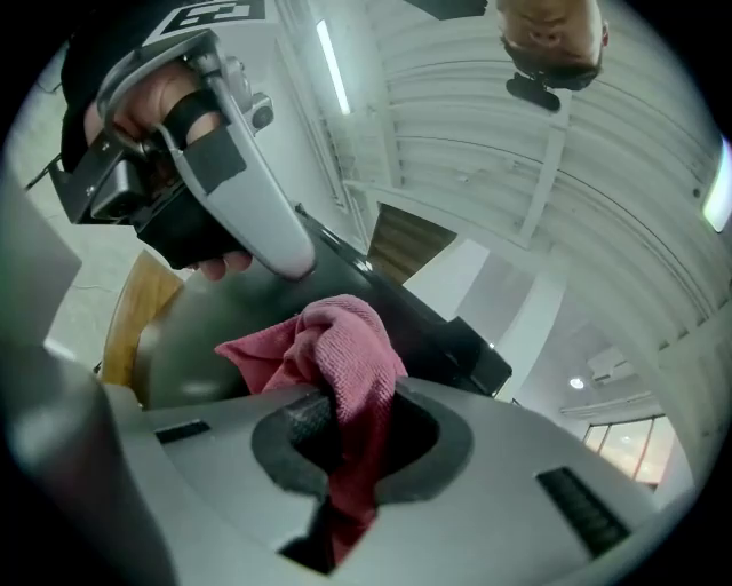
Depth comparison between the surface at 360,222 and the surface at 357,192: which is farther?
surface at 360,222

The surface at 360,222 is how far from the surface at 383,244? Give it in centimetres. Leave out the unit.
82

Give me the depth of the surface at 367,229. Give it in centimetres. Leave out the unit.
346

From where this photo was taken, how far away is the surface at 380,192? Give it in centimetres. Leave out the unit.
231

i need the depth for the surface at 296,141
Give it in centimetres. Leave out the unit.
231

